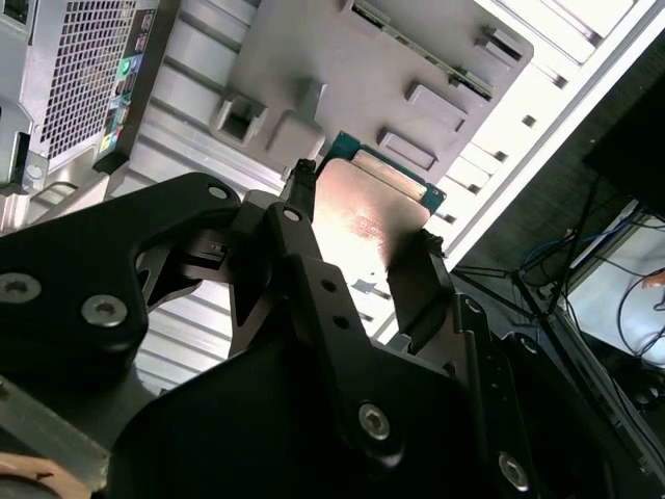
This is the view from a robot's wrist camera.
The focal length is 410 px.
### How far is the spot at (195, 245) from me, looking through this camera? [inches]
It's about 4.0 in away.

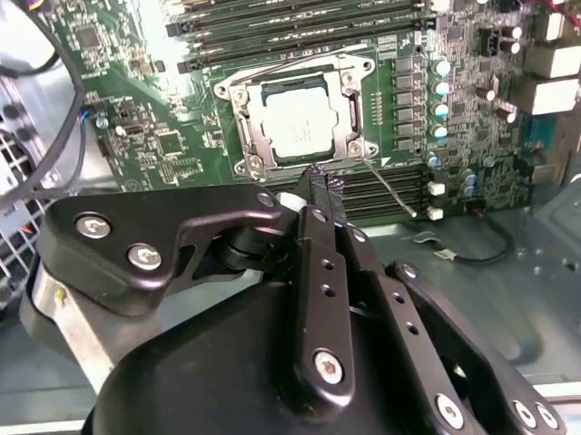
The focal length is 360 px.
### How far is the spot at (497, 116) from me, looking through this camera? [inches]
It's about 9.3 in away.

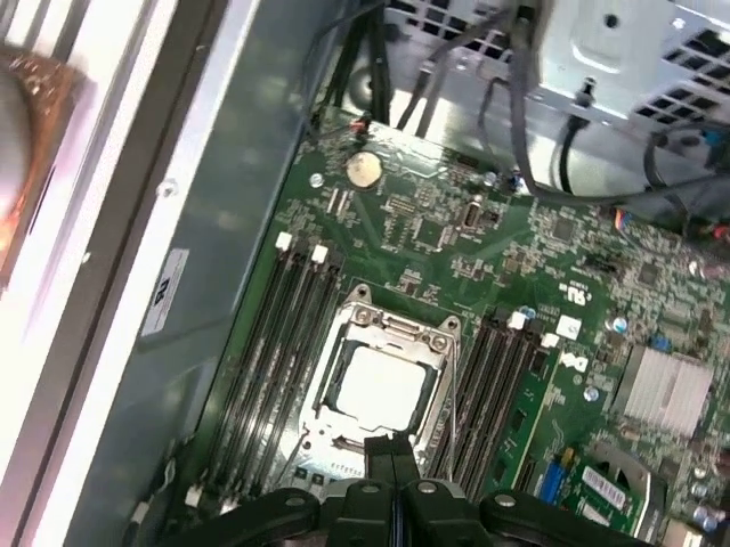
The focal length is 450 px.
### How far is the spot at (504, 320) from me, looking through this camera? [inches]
It's about 9.9 in away.

